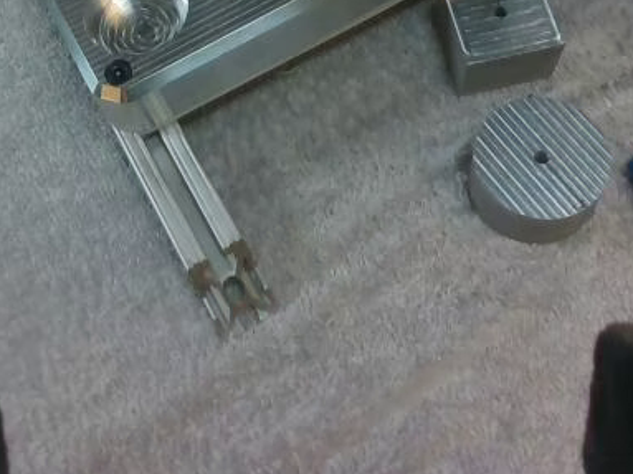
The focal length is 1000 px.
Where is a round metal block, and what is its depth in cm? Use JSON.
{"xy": [539, 169], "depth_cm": 37.1}
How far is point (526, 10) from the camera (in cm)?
39.8
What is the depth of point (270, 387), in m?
0.38
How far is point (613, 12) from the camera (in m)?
0.43
